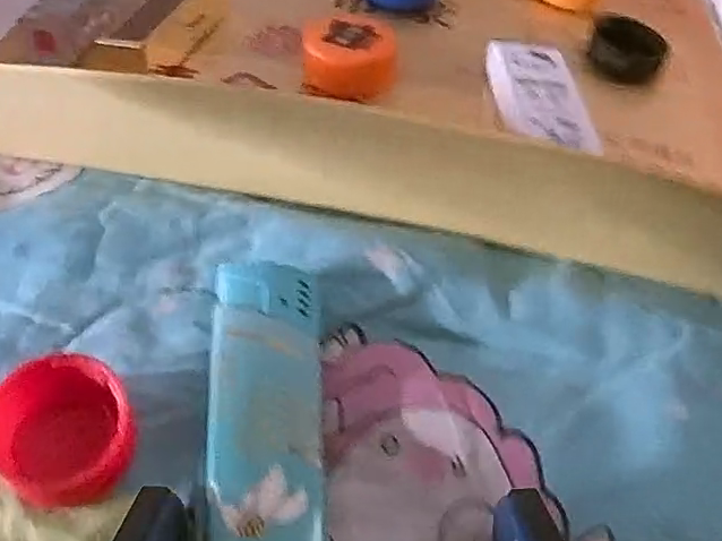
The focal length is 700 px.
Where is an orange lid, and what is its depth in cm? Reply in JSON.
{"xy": [347, 54], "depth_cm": 20.0}
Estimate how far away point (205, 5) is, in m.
0.22
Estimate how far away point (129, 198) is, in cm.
17.5
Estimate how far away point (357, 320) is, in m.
0.15
